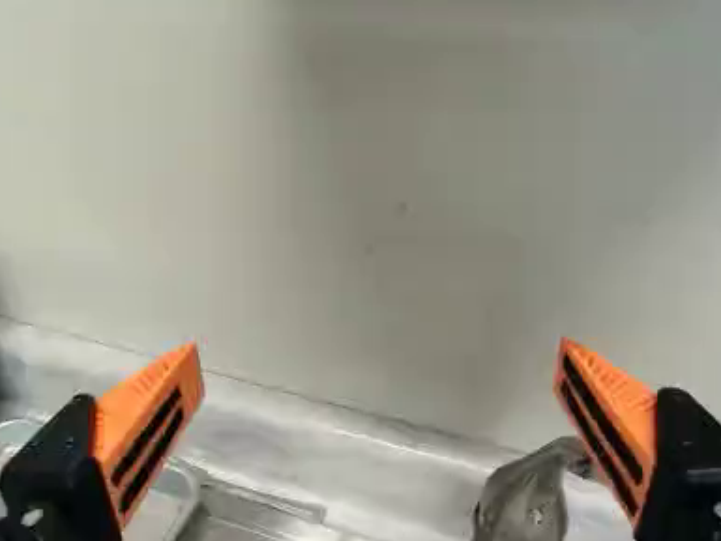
The camera is separated from the surface at <693, 109> by 216 mm.
Out of the surface at <633, 448> and the surface at <115, 377>, closest to the camera is the surface at <633, 448>.
The camera sees the surface at <656, 38> at a depth of 205 mm.
The estimated depth of the surface at <163, 386> from the camera is 153 mm.
The depth of the surface at <190, 118> is 297 mm.
